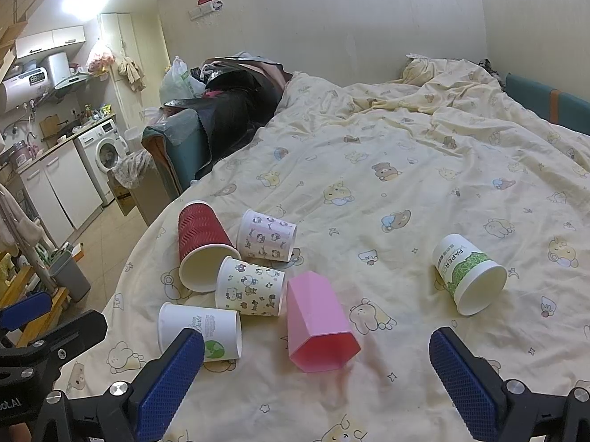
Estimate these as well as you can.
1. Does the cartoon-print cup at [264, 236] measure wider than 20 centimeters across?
no
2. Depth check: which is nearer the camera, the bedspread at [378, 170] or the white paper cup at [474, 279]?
white paper cup
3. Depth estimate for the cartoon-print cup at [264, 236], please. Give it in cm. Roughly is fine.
35
